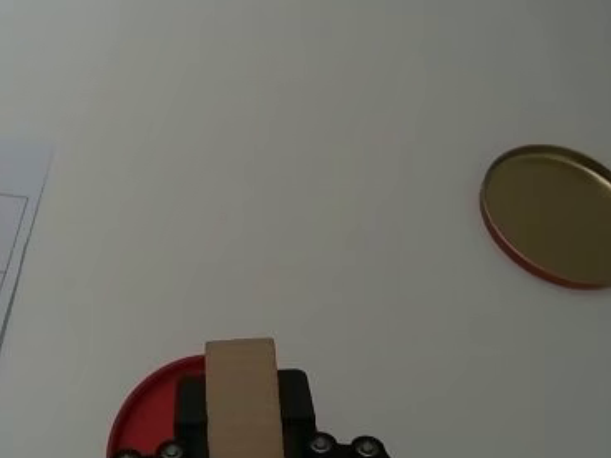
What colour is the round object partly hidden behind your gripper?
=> Red
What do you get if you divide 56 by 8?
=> Dividing 56 by 8 gives 7.
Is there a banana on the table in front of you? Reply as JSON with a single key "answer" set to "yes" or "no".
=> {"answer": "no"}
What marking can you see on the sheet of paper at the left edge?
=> Thin straight dark lines
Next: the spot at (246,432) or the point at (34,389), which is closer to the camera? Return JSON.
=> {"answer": "spot at (246,432)"}
